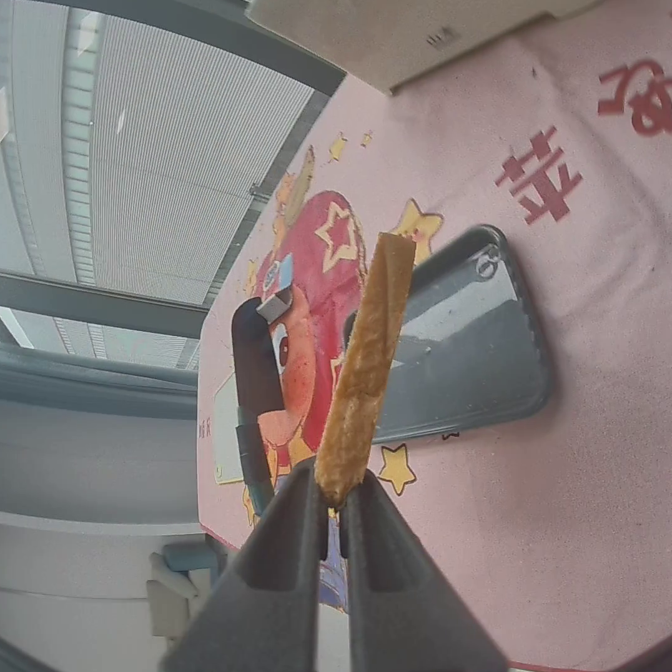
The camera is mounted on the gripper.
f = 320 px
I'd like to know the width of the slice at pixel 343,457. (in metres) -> That'd be about 0.012 metres.
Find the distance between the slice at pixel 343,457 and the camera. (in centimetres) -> 7.6 centimetres, roughly.
